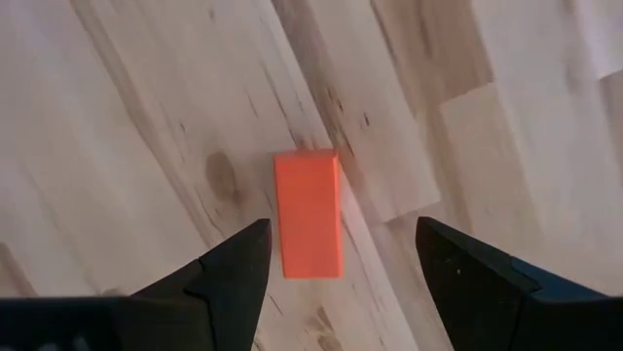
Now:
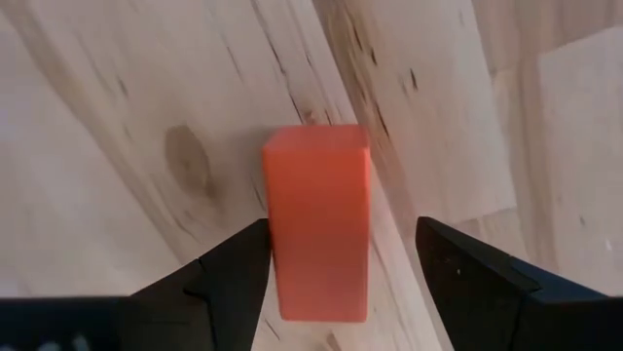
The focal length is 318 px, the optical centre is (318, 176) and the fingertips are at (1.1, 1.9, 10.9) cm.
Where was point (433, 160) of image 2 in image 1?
[383, 170]
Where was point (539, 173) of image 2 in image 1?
[453, 178]
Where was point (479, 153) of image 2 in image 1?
[412, 165]
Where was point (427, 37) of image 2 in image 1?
[372, 94]
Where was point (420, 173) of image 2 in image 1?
[375, 179]
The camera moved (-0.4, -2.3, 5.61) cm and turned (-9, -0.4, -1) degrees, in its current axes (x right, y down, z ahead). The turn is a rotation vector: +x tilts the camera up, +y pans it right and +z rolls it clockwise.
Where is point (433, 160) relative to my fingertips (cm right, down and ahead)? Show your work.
Same point in image 1: (383, 170)
Lens distortion: small
With the camera's turn undone = (383, 170) rotated by (9, 0.4, 1) degrees = (387, 121)
Disparity in x = 387 - 433 = -46 px
Pixels from centre = 387 - 318 = 69 px
Depth = (focal length * move right - pixels from centre * move ahead) / disparity = (318 * (-0.4) - 69 * 5.61) / (-46) = (-127.2 - 387.09) / (-46) = -514.29 / (-46) = 11.2 cm
Right of the camera = (x - centre x) * depth / focal length = (433 - 318) * 11.2 / 318 = 4.1 cm
Down from the camera = (y - centre y) * depth / focal length = (160 - 176) * 11.2 / 318 = -0.6 cm
From the fingertips = (right, down, depth) - fingertips = (4.1, -0.6, 11.2) - (1.1, 1.9, 10.9) = (3.0, -2.5, 0.3) cm
Would closing now pinch that exact spot? no
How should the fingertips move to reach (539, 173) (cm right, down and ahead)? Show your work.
Same point in image 1: (453, 178)
Lens distortion: small
With the camera's turn undone = (453, 178) rotated by (9, 0.4, 1) degrees = (458, 130)
Disparity in x = 458 - 539 = -81 px
Pixels from centre = 458 - 318 = 140 px
Depth = (focal length * move right - pixels from centre * move ahead) / disparity = (318 * (-0.4) - 140 * 5.61) / (-81) = (-127.2 - 785.4) / (-81) = -912.6 / (-81) = 11.3 cm
Right of the camera = (x - centre x) * depth / focal length = (539 - 318) * 11.3 / 318 = 7.9 cm
Down from the camera = (y - centre y) * depth / focal length = (173 - 176) * 11.3 / 318 = -0.1 cm
From the fingertips = (right, down, depth) - fingertips = (7.9, -0.1, 11.3) - (1.1, 1.9, 10.9) = (6.8, -2.0, 0.4) cm
Would closing now pinch that exact spot? no
